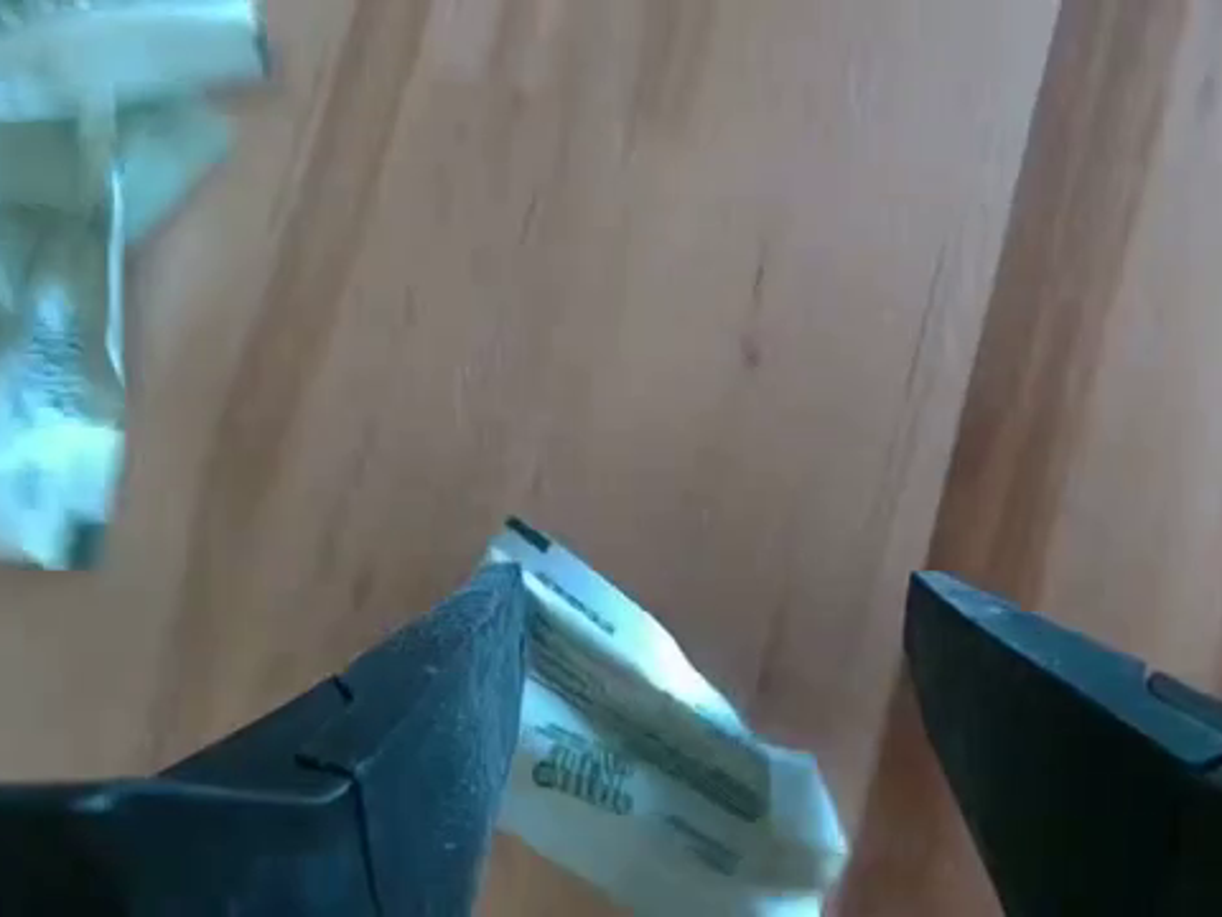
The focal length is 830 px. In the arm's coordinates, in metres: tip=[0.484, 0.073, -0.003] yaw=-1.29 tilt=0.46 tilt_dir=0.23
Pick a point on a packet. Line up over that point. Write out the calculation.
Packet: pixel (675, 811)
Spot straight below the gripper: (721, 601)
Gap right in the picture ≈ -0.007 m
Gap up in the picture ≈ -0.027 m
Picture right, in the arm's axes = (cos(yaw), sin(yaw)) = (cos(-1.29), sin(-1.29)) = (0.277, -0.961)
Picture up, in the arm's axes = (-sin(yaw), cos(yaw)) = (0.961, 0.277)
Move = gap right × picture right + gap up × picture up = -0.007 × (0.277, -0.961) + (-0.027) × (0.961, 0.277) = (-0.028, -0.001) m
Target = tip + move = (0.484, 0.073) + (-0.028, -0.001) = (0.456, 0.072) m
Distance to move = √((-0.028)² + (-0.001)²) = 0.028 m
Lined up to begin with (within 0.02 m)? 0.028 ≥ 0.02, so no
